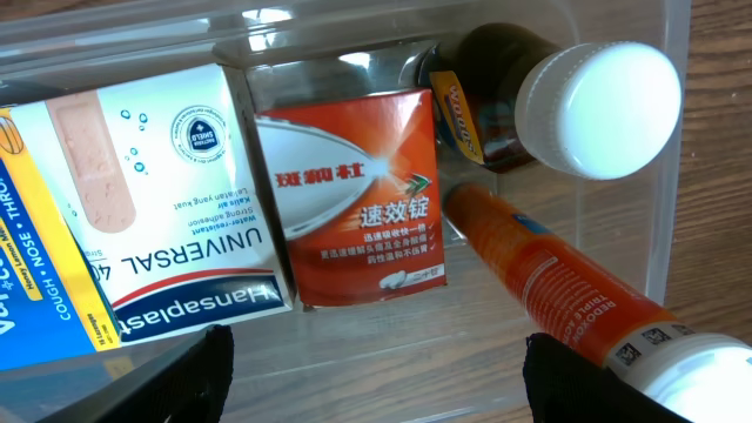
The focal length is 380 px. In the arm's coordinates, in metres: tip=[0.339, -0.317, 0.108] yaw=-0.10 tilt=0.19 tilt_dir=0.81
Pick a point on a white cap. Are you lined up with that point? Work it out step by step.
White cap: pixel (599, 99)
Where the gripper would land: (355, 240)
Offset right in the image ≈ 0.047 m
Offset up in the image ≈ 0.060 m
Image right, in the arm's axes = (cos(yaw), sin(yaw)) = (cos(-0.10), sin(-0.10)) = (0.995, -0.100)
Image up, in the arm's axes = (-sin(yaw), cos(yaw)) = (0.100, 0.995)
Move = offset right × image right + offset up × image up = 0.047 × (0.995, -0.100) + 0.060 × (0.100, 0.995) = (0.053, 0.055) m
Goal = tip + move = (0.339, -0.317) + (0.053, 0.055) = (0.392, -0.262) m
Length of the move = √(0.053² + 0.055²) = 0.076 m
Lined up (within 0.02 m)? 0.076 ≥ 0.02, so no
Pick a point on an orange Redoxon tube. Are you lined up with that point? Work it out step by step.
Orange Redoxon tube: pixel (583, 306)
Where the gripper would land: (355, 240)
Offset right in the image ≈ 0.058 m
Offset up in the image ≈ 0.006 m (measured in the arm's xy plane; from this camera angle, the point appears below the landing spot)
Image right, in the arm's axes = (cos(yaw), sin(yaw)) = (cos(-0.10), sin(-0.10)) = (0.995, -0.100)
Image up, in the arm's axes = (-sin(yaw), cos(yaw)) = (0.100, 0.995)
Move = offset right × image right + offset up × image up = 0.058 × (0.995, -0.100) + 0.006 × (0.100, 0.995) = (0.058, 0.000) m
Goal = tip + move = (0.339, -0.317) + (0.058, 0.000) = (0.397, -0.317) m
Length of the move = √(0.058² + 0.000²) = 0.058 m
Lined up (within 0.02 m)? 0.058 ≥ 0.02, so no
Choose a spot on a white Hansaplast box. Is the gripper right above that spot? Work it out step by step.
White Hansaplast box: pixel (142, 146)
Where the gripper would land: (355, 240)
Offset right in the image ≈ -0.081 m
Offset up in the image ≈ 0.040 m
Image right, in the arm's axes = (cos(yaw), sin(yaw)) = (cos(-0.10), sin(-0.10)) = (0.995, -0.100)
Image up, in the arm's axes = (-sin(yaw), cos(yaw)) = (0.100, 0.995)
Move = offset right × image right + offset up × image up = -0.081 × (0.995, -0.100) + 0.040 × (0.100, 0.995) = (-0.077, 0.048) m
Goal = tip + move = (0.339, -0.317) + (-0.077, 0.048) = (0.262, -0.269) m
Length of the move = √((-0.077)² + 0.048²) = 0.091 m
Lined up (within 0.02 m)? 0.091 ≥ 0.02, so no
